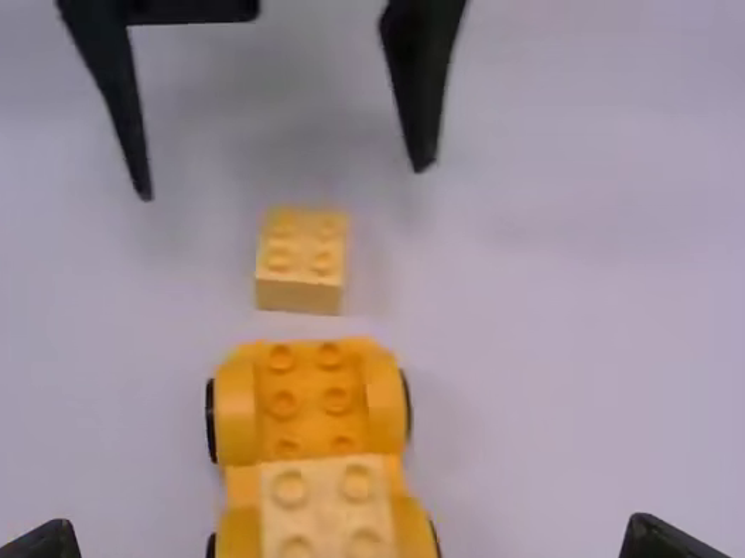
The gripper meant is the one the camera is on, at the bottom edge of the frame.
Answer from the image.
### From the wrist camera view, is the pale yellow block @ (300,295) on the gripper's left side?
Yes

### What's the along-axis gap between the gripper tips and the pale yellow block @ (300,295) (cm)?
12.4 cm

